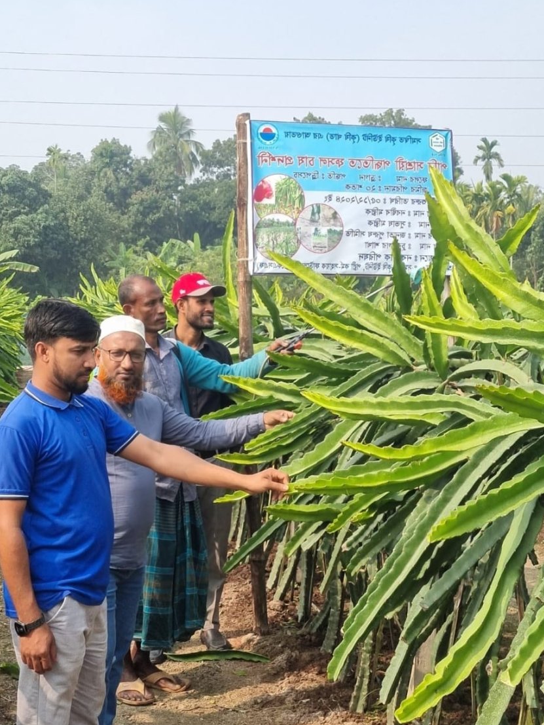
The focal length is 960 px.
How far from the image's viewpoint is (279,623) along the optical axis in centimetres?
531

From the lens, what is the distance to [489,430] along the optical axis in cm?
229

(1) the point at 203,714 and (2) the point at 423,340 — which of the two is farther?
(1) the point at 203,714

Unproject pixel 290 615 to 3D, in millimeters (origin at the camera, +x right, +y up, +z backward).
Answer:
(107, -1432, -5442)

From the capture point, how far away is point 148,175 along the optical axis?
2542 inches

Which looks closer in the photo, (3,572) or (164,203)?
(3,572)

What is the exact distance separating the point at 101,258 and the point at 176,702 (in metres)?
43.9

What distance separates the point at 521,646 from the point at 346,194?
11.0 feet

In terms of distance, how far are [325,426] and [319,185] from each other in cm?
170

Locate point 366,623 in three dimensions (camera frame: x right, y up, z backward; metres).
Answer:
(0.25, -0.68, -2.51)

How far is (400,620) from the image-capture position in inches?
156

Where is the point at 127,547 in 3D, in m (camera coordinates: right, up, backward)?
(-0.53, -0.68, -3.53)

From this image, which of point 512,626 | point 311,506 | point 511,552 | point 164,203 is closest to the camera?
point 511,552

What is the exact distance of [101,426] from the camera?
306 cm

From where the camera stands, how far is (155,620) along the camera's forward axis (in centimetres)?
439

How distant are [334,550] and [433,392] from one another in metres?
0.79

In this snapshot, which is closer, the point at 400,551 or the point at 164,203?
the point at 400,551

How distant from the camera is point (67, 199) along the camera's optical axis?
4848 centimetres

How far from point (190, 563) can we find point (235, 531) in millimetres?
2775

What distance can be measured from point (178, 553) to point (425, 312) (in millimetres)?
1832

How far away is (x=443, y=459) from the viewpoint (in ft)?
7.68

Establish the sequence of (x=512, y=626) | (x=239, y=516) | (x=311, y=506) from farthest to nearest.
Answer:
(x=239, y=516) → (x=512, y=626) → (x=311, y=506)

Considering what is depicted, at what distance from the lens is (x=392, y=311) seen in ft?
16.0
